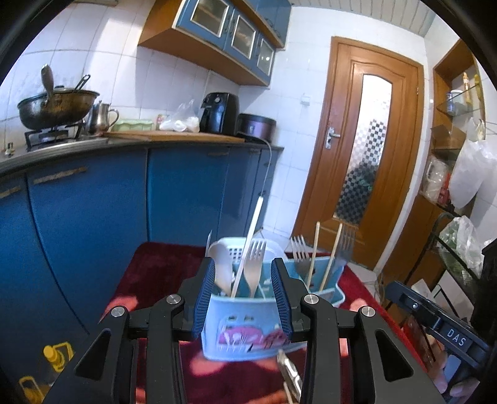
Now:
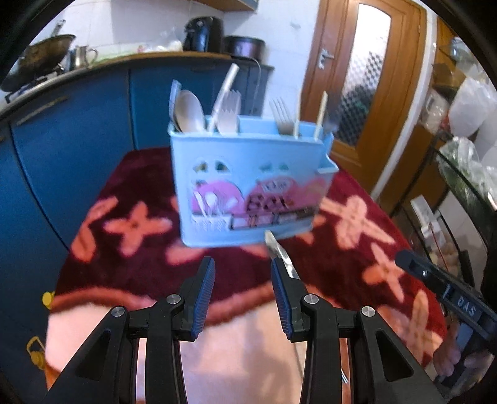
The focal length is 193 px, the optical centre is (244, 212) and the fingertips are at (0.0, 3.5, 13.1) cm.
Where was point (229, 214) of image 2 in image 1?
[250, 343]
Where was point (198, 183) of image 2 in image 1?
[227, 327]
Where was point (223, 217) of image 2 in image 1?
[244, 345]
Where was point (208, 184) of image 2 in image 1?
[236, 328]
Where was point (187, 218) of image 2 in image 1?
[213, 344]
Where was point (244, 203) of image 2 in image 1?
[264, 337]
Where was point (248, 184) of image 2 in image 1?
[268, 325]
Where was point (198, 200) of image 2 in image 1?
[226, 337]
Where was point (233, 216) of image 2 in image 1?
[252, 344]
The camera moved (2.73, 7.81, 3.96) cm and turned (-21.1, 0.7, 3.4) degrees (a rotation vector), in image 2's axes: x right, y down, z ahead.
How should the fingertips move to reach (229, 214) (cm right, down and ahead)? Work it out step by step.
Match in image 1: (250, 343)
Lens distortion: too large to triangulate
Depth by eye ≈ 20.6 cm
Right of the camera = (x - centre x) × depth / focal length = (229 - 244) × 20.6 / 193 = -1.6 cm
Down from the camera = (y - centre y) × depth / focal length = (214 - 212) × 20.6 / 193 = 0.2 cm
Offset = (right, down, depth) - fingertips = (-1.6, 0.2, 20.6) - (0.0, 3.5, 13.1) = (-1.6, -3.3, 7.5) cm
Between the fingers? no
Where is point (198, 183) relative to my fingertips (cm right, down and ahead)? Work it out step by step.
Match in image 1: (227, 327)
Lens distortion: too large to triangulate
Depth by eye ≈ 17.3 cm
Right of the camera ≈ -4.3 cm
Down from the camera ≈ -2.8 cm
Offset = (right, down, depth) - fingertips = (-4.3, -2.8, 17.3) - (0.0, 3.5, 13.1) = (-4.3, -6.3, 4.2) cm
Between the fingers? no
